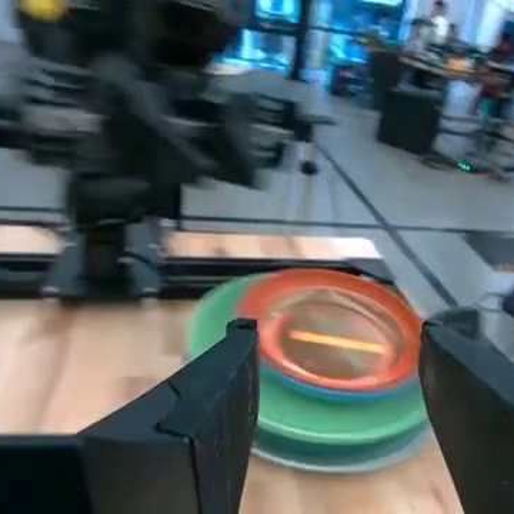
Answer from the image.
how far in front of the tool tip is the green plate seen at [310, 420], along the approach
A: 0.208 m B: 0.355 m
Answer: A
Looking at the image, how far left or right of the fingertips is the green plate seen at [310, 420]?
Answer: 0.004 m to the left
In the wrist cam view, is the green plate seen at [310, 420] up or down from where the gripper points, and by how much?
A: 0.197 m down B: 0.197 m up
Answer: A
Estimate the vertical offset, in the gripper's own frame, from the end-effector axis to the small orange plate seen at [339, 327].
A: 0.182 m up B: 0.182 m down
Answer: B
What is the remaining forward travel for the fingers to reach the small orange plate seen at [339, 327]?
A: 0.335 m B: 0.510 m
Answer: A
